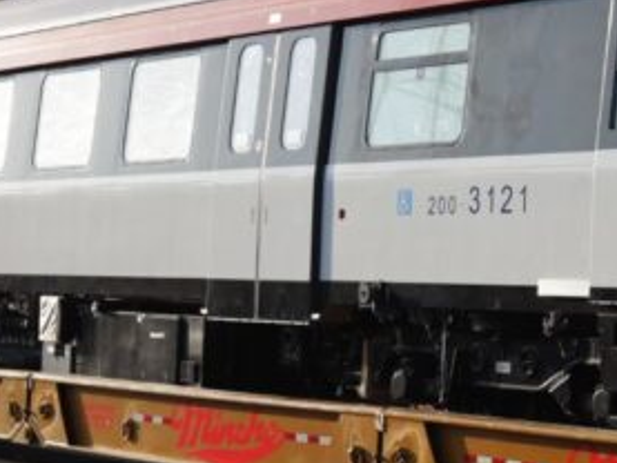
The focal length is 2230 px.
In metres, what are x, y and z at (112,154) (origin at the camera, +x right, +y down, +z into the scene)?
(-1.41, -0.55, 16.11)

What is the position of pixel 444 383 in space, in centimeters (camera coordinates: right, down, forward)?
(81, 91, 1333)

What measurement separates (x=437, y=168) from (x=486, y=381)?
1.29 metres

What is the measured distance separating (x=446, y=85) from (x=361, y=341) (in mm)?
1985

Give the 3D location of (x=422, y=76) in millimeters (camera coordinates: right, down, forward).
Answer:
(678, -924, 13265)

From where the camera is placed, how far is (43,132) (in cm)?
1695

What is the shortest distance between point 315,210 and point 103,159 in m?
2.72

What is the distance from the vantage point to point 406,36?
1343cm

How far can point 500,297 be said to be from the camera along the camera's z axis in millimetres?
12562

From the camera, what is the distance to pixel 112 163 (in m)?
16.1

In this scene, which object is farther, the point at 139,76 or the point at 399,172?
the point at 139,76

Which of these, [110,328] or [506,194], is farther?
[110,328]

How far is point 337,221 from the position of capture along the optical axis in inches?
544

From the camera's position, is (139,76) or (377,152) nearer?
(377,152)

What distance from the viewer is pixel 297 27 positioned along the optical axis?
14253 mm

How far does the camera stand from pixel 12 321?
1833 centimetres

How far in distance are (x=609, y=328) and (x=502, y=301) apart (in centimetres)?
95

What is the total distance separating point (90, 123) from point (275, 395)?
8.47 ft

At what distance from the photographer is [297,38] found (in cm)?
1425

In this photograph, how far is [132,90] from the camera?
15943 mm

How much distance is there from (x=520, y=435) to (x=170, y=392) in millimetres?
3431
